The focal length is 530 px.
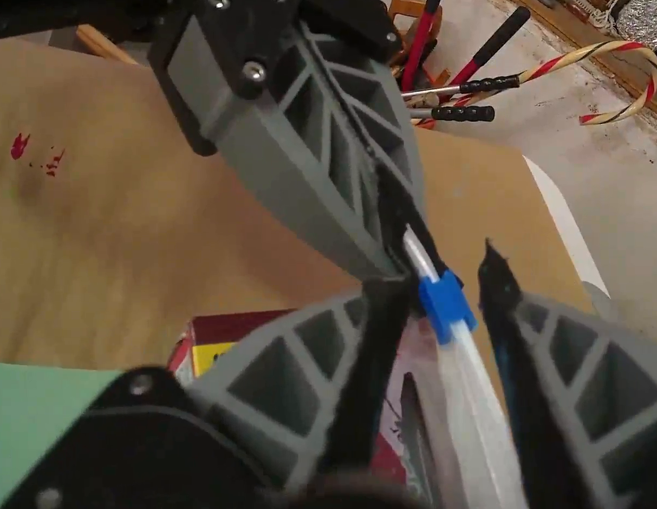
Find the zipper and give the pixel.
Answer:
[448,303]

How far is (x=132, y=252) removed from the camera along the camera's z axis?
22.1 centimetres

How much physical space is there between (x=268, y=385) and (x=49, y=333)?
0.137 metres

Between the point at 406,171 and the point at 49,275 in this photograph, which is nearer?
the point at 406,171

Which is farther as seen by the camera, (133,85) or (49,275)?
(133,85)

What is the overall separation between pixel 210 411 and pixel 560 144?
1280 millimetres

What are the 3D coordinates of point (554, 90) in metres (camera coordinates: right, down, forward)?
(0.511, -0.366, 1.106)

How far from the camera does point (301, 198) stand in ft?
0.429

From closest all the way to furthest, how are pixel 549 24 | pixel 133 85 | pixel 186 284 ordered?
pixel 186 284 < pixel 133 85 < pixel 549 24

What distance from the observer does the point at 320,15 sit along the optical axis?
0.143m

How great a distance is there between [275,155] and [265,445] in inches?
2.81

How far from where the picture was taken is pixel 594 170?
1197 millimetres

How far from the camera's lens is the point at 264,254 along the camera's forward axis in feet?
0.808

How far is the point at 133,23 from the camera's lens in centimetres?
14.6

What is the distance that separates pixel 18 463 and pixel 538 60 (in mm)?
1148

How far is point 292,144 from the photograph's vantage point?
0.127m

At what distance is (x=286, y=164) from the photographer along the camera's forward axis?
0.127 m

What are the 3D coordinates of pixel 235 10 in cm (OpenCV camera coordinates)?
(-2.5, -5.9, 12.7)
